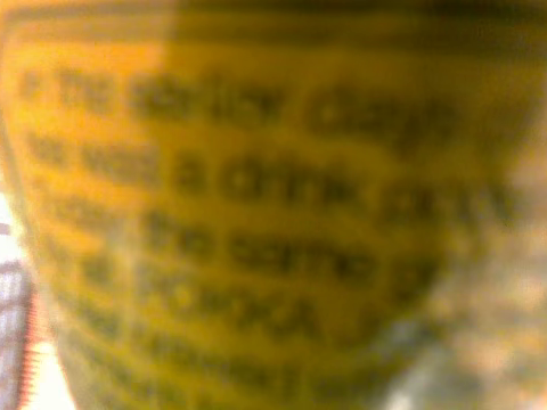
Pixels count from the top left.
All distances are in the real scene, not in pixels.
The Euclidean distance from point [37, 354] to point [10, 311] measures 8.7 cm.
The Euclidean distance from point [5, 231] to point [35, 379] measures 18.6 cm.
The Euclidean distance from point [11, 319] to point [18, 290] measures 2.9 cm.
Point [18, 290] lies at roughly 36.7 cm from the camera.
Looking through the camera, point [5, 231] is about 33.8 cm away.
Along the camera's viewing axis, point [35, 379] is 40.5 cm out.
